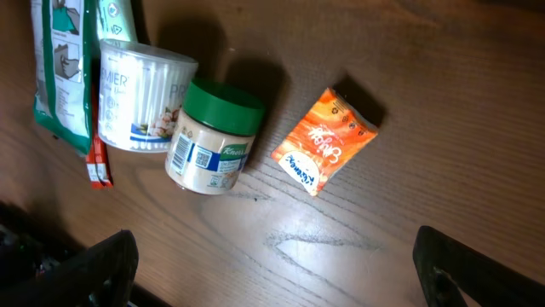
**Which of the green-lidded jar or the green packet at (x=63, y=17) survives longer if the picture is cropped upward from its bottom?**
the green packet

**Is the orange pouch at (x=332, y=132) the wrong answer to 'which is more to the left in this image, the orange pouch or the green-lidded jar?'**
yes

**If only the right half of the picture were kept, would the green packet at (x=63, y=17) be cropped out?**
yes

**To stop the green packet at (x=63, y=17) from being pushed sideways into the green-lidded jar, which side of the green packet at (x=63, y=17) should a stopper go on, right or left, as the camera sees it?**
right

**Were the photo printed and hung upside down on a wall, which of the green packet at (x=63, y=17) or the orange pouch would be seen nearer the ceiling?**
the orange pouch

